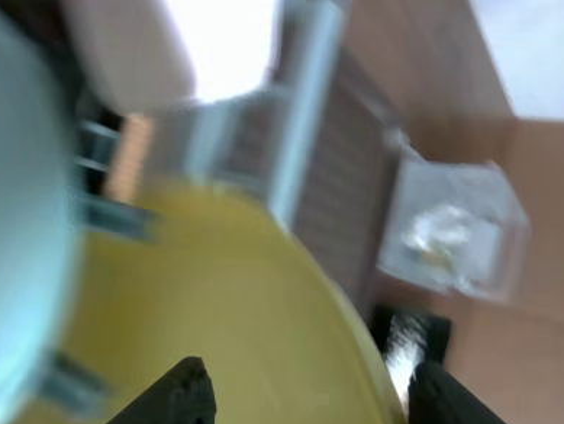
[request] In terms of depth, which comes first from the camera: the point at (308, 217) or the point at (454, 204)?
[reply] the point at (308, 217)
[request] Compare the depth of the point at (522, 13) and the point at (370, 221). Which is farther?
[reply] the point at (522, 13)
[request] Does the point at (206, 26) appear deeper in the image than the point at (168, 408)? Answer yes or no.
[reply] yes
